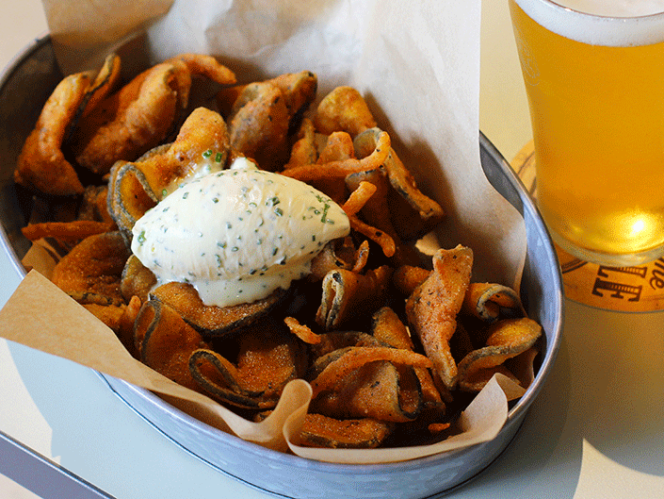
> What's the distance to the deep-fried pickle chip @ x=142, y=111 from the camera position?
(A) 70.8 centimeters
(B) 49.8 centimeters
B
> What's the camera depth reading for the spot at pixel x=654, y=83?
(A) 42.3 centimeters
(B) 19.2 centimeters
A
> Can you measure the deep-fried pickle chip @ x=142, y=111 to the spot at pixel x=657, y=127?
(A) 19.2 centimeters
(B) 10.1 centimeters
A
> How far does the camera sit from the spot at pixel x=381, y=188?
(A) 21.8 centimeters
(B) 10.2 centimeters
(C) 46.6 centimeters
C
> Guess how far the spot at pixel x=319, y=243 is from the lens.
(A) 133.9 centimeters
(B) 77.2 centimeters
(C) 25.7 centimeters
(D) 44.5 centimeters
D
> how far away is the spot at pixel x=657, y=127 from the camera in this shot
(A) 43.8 centimeters
(B) 81.2 centimeters
A
